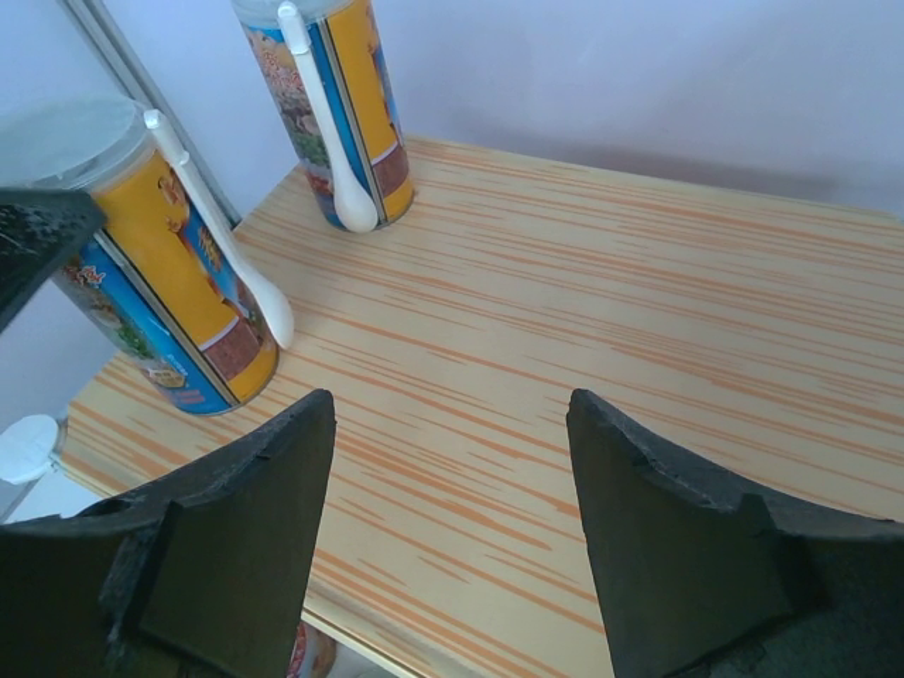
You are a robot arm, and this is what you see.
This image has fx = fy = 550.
> When adding a border on one side to centre the can at pixel <151, 281>, which side is left without a border, left or right?
right
> Would the horizontal pixel coordinate of the centre be smaller than that of the can at pixel <151, 281>?
no
> Starting from the centre of the picture, which direction leads away from the white lid at pixel <30, 441>, right or left?
right
> Moving the white lid at pixel <30, 441> the least distance sideways to touch a side border, which border, right or left, would it touch?
left
> If you covered the half of the photo that does show the white plastic spoon at pixel <271, 300>, which half would stay visible, right or left?
right
> If this photo were rotated a quarter turn clockwise, which part would the white plastic spoon at pixel <271, 300> end up in, top or bottom?
top
